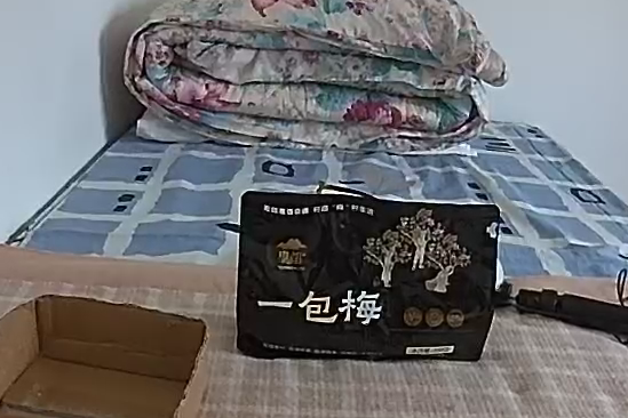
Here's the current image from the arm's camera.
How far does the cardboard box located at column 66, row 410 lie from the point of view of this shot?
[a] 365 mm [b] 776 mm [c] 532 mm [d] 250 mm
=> c
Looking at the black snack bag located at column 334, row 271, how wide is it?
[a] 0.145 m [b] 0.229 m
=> a
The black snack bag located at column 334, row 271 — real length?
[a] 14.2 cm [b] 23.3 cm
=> b
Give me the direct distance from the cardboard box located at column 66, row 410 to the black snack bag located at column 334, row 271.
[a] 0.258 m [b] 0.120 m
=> a
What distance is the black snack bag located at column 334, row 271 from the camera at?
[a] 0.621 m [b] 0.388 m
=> a
